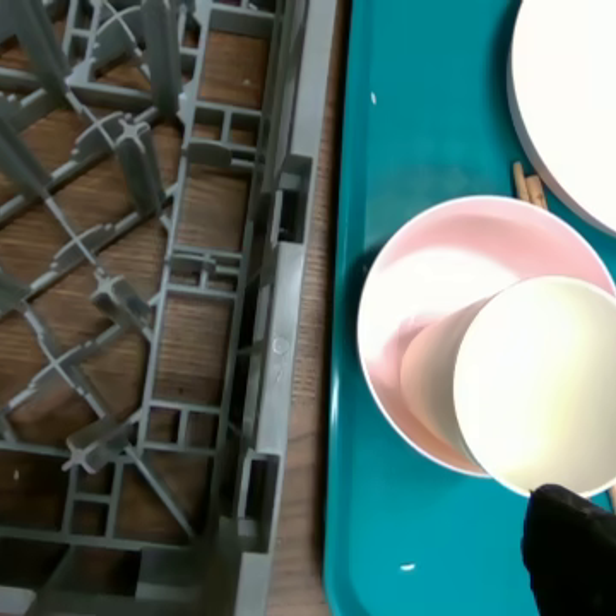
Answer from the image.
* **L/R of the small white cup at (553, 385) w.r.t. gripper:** Right
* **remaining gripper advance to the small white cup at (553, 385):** 11 cm
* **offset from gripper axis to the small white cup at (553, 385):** 11 cm to the right; 5 cm down
